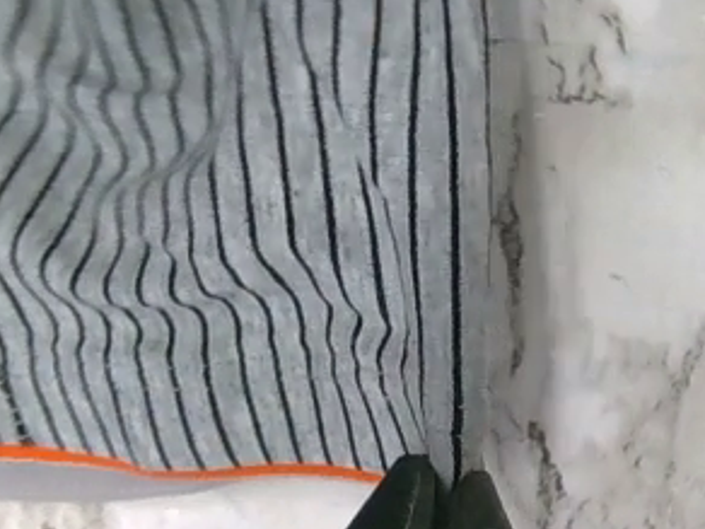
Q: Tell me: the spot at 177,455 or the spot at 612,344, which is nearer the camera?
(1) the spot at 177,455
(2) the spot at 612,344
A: (2) the spot at 612,344
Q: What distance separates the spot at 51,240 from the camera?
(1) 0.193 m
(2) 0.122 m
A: (1) 0.193 m
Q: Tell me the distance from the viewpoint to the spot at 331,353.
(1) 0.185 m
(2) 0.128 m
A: (1) 0.185 m
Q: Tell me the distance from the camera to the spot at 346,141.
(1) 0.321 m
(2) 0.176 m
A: (2) 0.176 m
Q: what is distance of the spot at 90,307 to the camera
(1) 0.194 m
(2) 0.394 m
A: (1) 0.194 m
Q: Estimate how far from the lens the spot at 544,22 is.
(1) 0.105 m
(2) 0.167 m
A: (2) 0.167 m
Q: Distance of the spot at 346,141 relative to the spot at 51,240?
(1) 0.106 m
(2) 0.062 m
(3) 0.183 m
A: (2) 0.062 m
